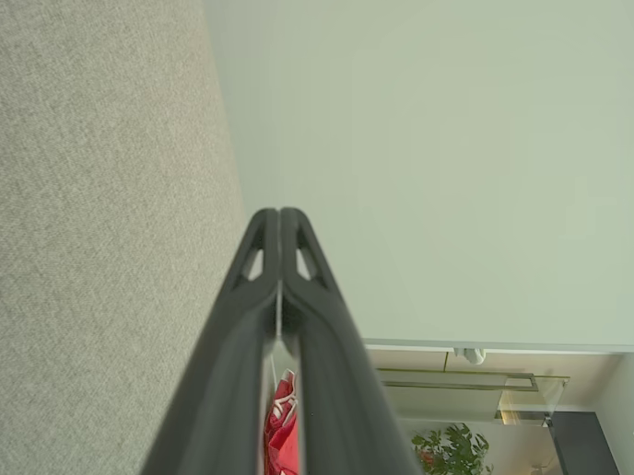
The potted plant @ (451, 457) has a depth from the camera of 448.0 cm.
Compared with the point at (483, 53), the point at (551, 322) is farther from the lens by 38.9 cm.
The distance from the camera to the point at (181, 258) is 28.7 cm.
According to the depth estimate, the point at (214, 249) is 35.0 cm from the camera.
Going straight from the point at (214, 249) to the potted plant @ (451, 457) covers 479.2 cm.
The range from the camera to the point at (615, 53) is 68.3 cm.
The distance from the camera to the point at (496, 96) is 73.8 cm.
